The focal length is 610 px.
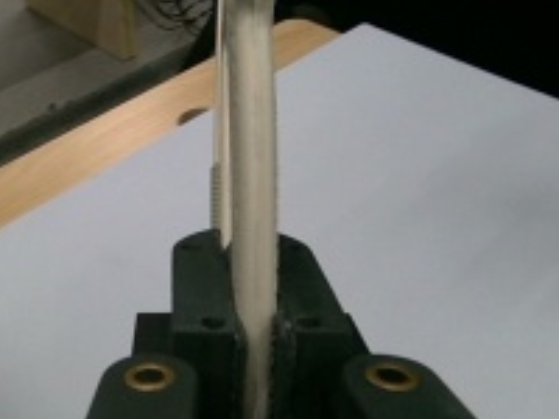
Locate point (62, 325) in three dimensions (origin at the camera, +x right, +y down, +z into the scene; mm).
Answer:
(-151, 81, 403)

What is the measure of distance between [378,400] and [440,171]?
0.51m

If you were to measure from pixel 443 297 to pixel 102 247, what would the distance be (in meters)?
0.26

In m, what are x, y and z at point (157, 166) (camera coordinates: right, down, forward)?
(-0.110, -0.039, 0.538)

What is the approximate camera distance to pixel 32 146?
1.51 m

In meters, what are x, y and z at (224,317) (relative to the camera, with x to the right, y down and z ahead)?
(-0.008, 0.015, 0.082)

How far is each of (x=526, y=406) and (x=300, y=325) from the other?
358 mm

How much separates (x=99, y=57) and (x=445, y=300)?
1641 mm

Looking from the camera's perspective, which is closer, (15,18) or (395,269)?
(395,269)

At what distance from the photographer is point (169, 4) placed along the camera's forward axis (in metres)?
1.96

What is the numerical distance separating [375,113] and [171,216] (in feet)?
0.79

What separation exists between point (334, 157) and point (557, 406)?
0.871 feet

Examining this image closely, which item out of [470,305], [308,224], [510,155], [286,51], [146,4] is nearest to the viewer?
[470,305]

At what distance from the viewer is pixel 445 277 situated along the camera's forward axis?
0.47 meters

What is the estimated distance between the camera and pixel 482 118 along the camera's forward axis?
621 mm

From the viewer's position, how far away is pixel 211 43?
5.313 ft

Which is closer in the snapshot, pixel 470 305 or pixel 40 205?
pixel 470 305

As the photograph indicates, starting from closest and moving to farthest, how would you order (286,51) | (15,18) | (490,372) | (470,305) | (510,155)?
(490,372) < (470,305) < (510,155) < (286,51) < (15,18)

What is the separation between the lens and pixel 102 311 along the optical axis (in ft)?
1.36

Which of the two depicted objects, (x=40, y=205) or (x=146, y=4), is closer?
(x=40, y=205)

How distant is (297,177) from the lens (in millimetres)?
540

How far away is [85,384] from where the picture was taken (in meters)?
0.37

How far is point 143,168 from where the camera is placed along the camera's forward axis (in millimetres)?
535
